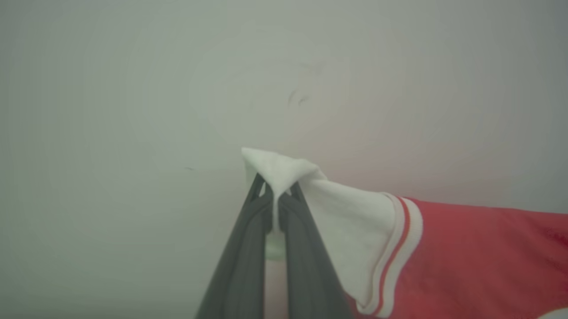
Check which of the point at 117,250 and the point at 196,166 is farther from the camera. The point at 117,250
Check which of the point at 229,108 and the point at 135,227 is farther from the camera. The point at 135,227
Check which of the point at 515,21 and the point at 107,289 is farther from the camera. The point at 107,289
Give me the range from the camera to the point at 39,145. Measure in mm. 247 mm
